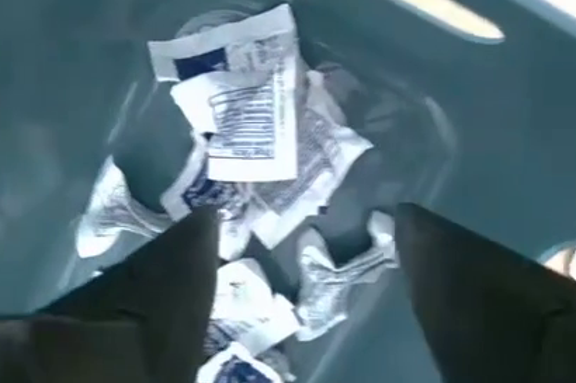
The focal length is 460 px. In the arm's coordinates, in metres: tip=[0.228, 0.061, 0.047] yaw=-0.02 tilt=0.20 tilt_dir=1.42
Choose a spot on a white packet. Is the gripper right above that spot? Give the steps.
White packet: at (333, 146)
Going straight down, the gripper lands at: (293, 183)
Offset right in the image ~ 0.014 m
Offset up in the image ~ 0.010 m
Image right, in the arm's axes = (cos(yaw), sin(yaw)) = (cos(-0.02), sin(-0.02)) = (1.000, -0.020)
Image up, in the arm's axes = (-sin(yaw), cos(yaw)) = (0.020, 1.000)
Move = offset right * image right + offset up * image up = 0.014 * (1.000, -0.020) + 0.010 * (0.020, 1.000) = (0.014, 0.010) m
Target = tip + move = (0.228, 0.061) + (0.014, 0.010) = (0.242, 0.071) m
Length of the move = sqrt(0.014**2 + 0.010**2) = 0.017 m
Lined up (within 0.02 m)? 0.017 < 0.02, so yes
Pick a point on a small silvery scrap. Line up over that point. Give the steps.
Small silvery scrap: at (330, 281)
Going straight down, the gripper lands at: (293, 183)
Offset right in the image ~ 0.014 m
Offset up in the image ~ -0.038 m
Image right, in the arm's axes = (cos(yaw), sin(yaw)) = (cos(-0.02), sin(-0.02)) = (1.000, -0.020)
Image up, in the arm's axes = (-sin(yaw), cos(yaw)) = (0.020, 1.000)
Move = offset right * image right + offset up * image up = 0.014 * (1.000, -0.020) + (-0.038) * (0.020, 1.000) = (0.013, -0.038) m
Target = tip + move = (0.228, 0.061) + (0.013, -0.038) = (0.241, 0.023) m
Length of the move = sqrt(0.013**2 + (-0.038)**2) = 0.040 m
Lined up before the move (within 0.02 m)? 0.040 >= 0.02, so no
